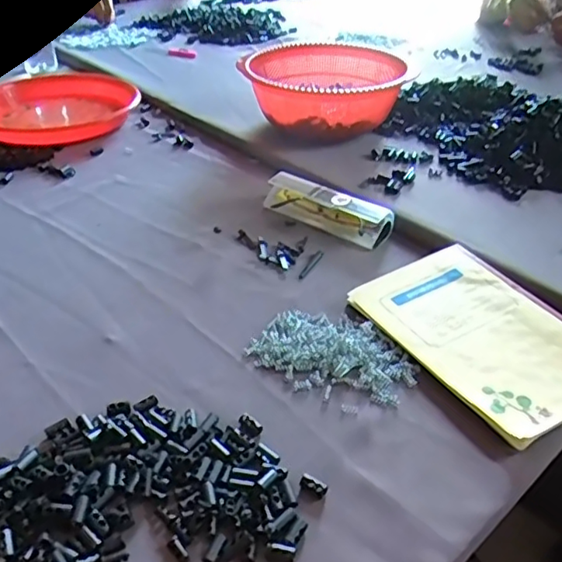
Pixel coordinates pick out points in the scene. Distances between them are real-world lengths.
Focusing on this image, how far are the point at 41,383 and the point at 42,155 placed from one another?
18.65 inches

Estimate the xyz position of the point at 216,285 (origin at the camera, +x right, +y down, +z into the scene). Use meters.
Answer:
(-0.066, 0.004, 0.604)

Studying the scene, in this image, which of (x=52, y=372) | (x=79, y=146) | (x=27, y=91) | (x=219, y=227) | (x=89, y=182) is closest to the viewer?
(x=52, y=372)

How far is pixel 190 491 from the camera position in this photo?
1.306 ft

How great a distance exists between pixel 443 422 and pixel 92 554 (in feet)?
0.860

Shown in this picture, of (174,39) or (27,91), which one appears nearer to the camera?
(27,91)

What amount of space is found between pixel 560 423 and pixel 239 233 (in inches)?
15.12

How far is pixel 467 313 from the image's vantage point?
1.788 feet

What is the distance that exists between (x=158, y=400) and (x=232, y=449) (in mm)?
80

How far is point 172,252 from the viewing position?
65.3 centimetres

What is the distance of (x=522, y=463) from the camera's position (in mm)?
426

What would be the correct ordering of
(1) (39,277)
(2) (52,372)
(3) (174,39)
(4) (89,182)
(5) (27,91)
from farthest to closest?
(3) (174,39) > (5) (27,91) > (4) (89,182) > (1) (39,277) > (2) (52,372)

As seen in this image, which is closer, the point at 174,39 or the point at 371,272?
the point at 371,272

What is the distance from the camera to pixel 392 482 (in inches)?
16.14

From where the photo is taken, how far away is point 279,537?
1.220 feet

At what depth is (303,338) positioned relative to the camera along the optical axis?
522 mm

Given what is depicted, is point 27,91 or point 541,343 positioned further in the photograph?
point 27,91

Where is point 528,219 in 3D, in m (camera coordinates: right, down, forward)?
(0.282, -0.070, 0.680)

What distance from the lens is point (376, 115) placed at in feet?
2.791

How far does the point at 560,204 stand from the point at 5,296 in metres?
0.625

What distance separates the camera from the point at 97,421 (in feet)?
1.477

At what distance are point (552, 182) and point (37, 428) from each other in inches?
25.30

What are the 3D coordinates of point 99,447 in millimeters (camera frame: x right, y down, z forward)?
(-130, 119, 427)
